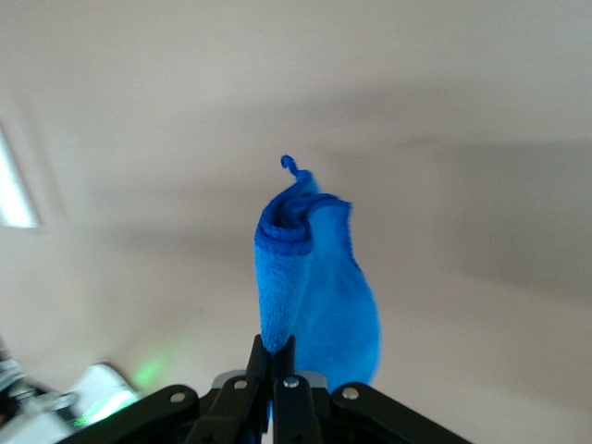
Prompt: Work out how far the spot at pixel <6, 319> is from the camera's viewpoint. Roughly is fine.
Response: 991 millimetres

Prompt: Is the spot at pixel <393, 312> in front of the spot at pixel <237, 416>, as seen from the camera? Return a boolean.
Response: False

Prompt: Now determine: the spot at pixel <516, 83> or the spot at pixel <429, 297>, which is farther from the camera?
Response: The spot at pixel <429, 297>

